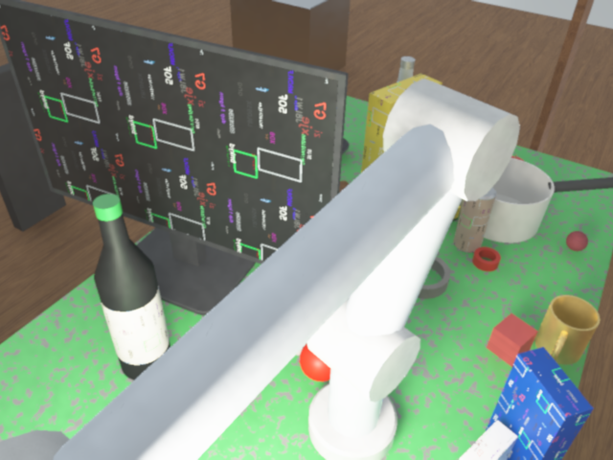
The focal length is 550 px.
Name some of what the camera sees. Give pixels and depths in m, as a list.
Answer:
- ball [577,241]: 1.045 m
- can [473,222]: 1.009 m
- box [540,407]: 0.635 m
- mug [566,334]: 0.814 m

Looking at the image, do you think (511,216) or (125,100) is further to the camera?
(511,216)

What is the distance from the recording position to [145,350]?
78.0 cm

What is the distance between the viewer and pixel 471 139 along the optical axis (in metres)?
0.49

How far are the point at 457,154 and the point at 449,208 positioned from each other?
69 millimetres

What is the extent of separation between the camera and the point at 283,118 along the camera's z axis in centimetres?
71.5

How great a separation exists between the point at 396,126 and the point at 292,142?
21.8 cm

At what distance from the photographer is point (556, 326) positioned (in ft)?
2.72

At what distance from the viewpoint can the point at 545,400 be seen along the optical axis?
2.046 ft

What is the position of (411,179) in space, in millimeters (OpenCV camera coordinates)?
(91, -44, 479)

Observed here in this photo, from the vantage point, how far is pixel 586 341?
829 mm

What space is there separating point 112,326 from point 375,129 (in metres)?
0.64

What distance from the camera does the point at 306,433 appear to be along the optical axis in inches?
29.95

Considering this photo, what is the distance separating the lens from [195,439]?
0.37m

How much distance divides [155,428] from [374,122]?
34.07 inches

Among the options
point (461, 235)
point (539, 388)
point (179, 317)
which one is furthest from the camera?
point (461, 235)

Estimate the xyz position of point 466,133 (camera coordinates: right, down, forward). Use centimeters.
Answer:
(14.5, -8.7, 49.7)
